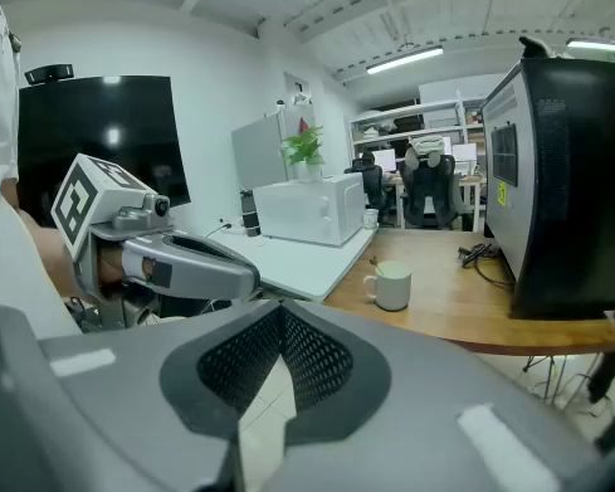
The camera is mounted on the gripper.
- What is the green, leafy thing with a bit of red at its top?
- A potted plant
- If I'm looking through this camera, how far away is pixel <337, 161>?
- That's 2.69 m.
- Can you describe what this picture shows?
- A wide-angle view over a gray gripper shows a wooden table with a mug on it, a white microwave, another hand-held gripper at the left, and office chairs and shelves in the background.
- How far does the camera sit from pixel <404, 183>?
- About 1.71 m from the camera.
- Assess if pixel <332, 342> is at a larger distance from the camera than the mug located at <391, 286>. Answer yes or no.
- No
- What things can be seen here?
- Grippers, mug, microwave, plant, table, dark screen, chairs, shelves, black cable
